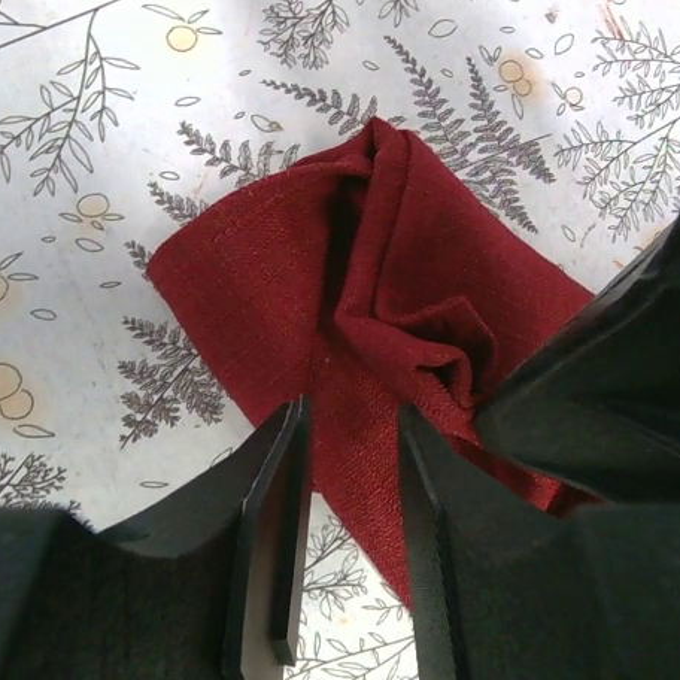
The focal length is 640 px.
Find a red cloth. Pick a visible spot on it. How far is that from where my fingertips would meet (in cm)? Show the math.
Where the fingertips would meet: at (349, 410), depth: about 14.9 cm
Red cloth: at (358, 296), depth: about 15.8 cm
Forward = object depth - fingertip depth = 15.8 - 14.9 = 0.9 cm
Right of the fingertips: about 0.2 cm
Down from the fingertips: about -2.7 cm
Straight-line distance = sqrt(forward^2 + right^2 + down^2) = sqrt(0.9^2 + 0.2^2 + (-2.7)^2) = 2.9 cm
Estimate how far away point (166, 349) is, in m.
0.175
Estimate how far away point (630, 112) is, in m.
0.225
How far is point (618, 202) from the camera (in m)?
0.220
